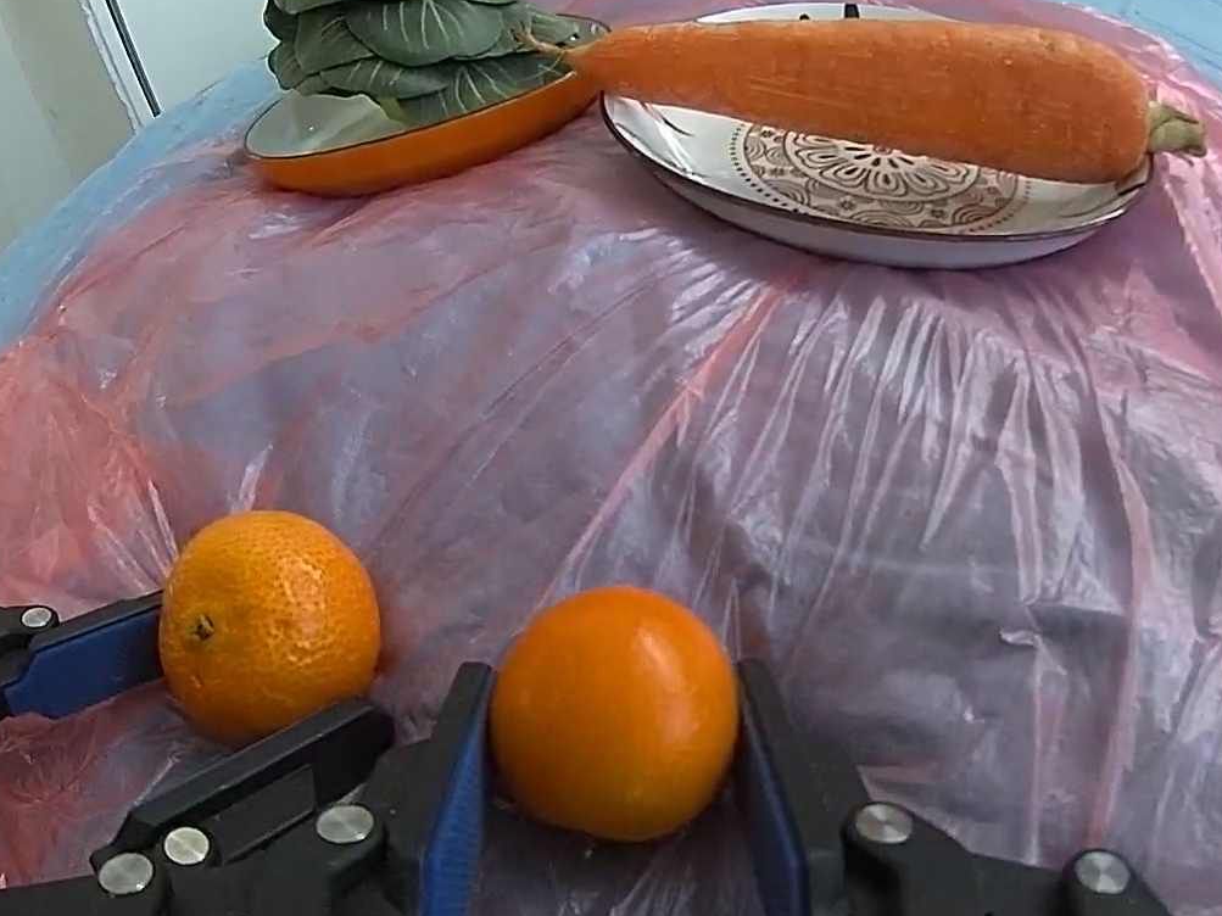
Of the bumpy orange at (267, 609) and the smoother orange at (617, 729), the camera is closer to the smoother orange.
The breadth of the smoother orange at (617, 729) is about 1.4 in.
